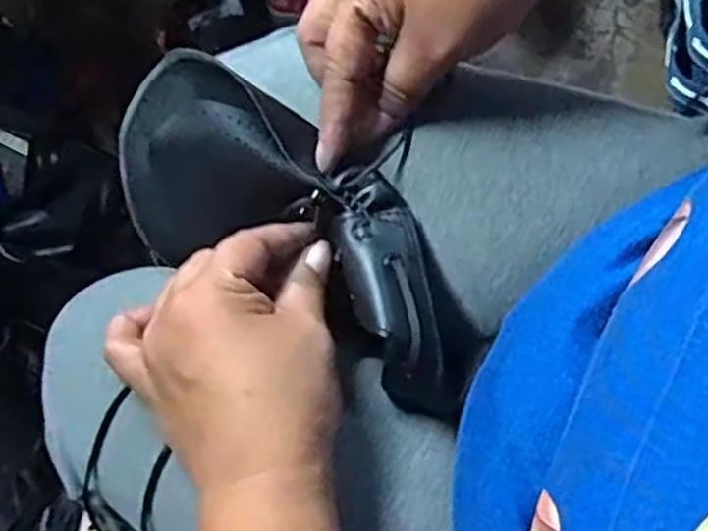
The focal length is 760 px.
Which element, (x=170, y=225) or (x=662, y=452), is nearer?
(x=662, y=452)

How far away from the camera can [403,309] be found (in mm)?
319

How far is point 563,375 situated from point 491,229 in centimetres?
9.0

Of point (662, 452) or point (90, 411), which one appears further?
point (90, 411)

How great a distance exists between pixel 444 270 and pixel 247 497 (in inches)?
5.51

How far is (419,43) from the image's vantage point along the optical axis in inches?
12.33

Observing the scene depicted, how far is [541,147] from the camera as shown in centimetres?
34.1

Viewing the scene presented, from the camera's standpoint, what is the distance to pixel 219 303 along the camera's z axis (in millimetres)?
292

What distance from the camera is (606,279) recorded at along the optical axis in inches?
11.16

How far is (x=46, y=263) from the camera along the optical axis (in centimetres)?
65.4

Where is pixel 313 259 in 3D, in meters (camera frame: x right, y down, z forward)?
(-0.018, -0.003, 0.343)

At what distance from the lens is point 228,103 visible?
0.343 metres

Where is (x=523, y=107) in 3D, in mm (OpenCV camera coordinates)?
(79, -74, 350)

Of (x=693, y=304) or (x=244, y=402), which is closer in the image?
(x=693, y=304)

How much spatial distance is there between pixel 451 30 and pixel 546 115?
71 millimetres

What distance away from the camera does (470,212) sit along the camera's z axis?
1.121 feet

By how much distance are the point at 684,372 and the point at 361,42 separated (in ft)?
0.648

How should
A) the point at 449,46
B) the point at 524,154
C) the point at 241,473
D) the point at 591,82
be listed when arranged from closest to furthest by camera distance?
1. the point at 241,473
2. the point at 449,46
3. the point at 524,154
4. the point at 591,82

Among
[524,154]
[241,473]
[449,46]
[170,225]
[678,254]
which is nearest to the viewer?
[678,254]

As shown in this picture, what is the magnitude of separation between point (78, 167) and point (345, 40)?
0.503 m

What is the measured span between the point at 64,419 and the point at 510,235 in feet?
0.750

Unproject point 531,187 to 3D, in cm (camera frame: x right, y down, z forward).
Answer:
(8.0, -3.5, 33.8)

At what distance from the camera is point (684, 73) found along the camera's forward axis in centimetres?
73.2
